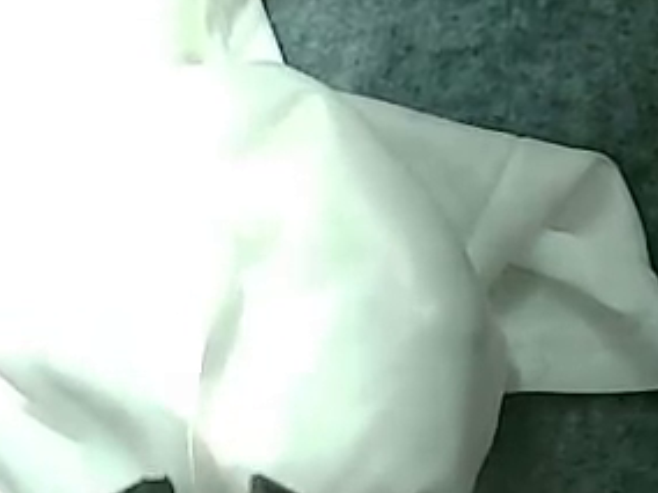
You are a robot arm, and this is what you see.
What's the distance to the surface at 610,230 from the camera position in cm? Around 25.0 cm
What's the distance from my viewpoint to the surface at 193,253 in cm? Around 22.0 cm
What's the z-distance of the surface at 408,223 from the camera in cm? Around 22.1 cm
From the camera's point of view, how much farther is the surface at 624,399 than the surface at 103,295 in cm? Around 4.4 cm
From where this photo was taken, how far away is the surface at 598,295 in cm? Around 24.2 cm
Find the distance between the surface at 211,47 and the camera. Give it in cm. Around 27.3 cm
